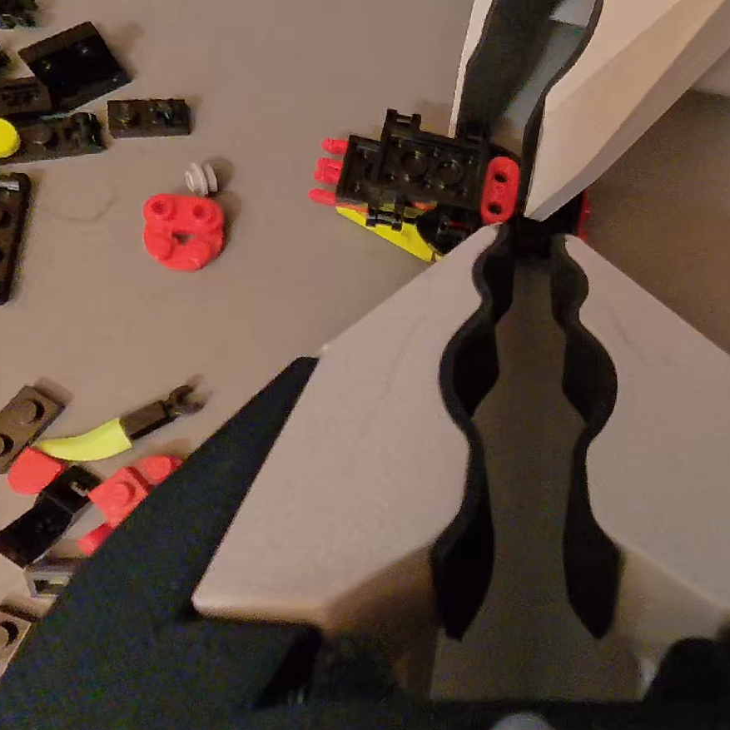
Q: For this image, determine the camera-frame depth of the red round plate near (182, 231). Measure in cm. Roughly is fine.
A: 16 cm
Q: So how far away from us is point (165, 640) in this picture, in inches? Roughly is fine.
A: 3 in
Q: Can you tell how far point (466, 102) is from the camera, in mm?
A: 154 mm
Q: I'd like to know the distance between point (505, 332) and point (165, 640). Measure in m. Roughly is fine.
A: 0.11 m
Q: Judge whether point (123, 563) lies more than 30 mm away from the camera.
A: yes
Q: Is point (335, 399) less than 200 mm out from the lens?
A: yes
